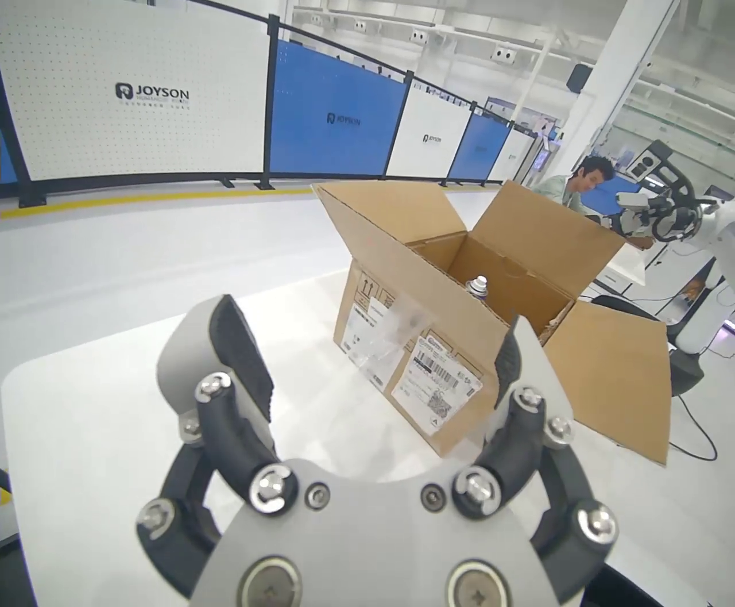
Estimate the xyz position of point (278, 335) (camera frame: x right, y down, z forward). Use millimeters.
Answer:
(-152, 50, 431)

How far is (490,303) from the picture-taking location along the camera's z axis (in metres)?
0.543

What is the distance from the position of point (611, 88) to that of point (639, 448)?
6341mm

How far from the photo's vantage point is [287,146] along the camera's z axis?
2.264m

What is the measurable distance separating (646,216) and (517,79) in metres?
6.755

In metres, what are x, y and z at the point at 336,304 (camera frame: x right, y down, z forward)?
(-0.074, 0.001, 0.523)

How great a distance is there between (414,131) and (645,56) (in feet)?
13.612

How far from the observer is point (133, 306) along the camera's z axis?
1.112 metres

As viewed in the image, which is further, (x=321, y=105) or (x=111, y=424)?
(x=321, y=105)

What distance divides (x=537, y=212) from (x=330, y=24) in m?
7.648

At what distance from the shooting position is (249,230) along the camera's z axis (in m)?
1.779

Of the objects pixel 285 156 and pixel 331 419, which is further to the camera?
pixel 285 156

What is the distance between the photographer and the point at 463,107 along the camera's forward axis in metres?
3.289

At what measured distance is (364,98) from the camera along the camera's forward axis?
241.2cm

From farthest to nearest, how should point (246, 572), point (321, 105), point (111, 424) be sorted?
point (321, 105)
point (111, 424)
point (246, 572)

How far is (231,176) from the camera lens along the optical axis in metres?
2.123

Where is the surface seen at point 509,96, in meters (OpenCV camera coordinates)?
(2.664, -4.125, 5.247)

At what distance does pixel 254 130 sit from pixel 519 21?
19.898 feet

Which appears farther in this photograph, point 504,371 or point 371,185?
point 371,185

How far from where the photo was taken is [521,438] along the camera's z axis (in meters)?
0.071

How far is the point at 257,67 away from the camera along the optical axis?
1782mm

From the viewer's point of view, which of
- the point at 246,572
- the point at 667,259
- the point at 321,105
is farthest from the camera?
the point at 667,259

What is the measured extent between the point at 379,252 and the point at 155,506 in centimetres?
23.1
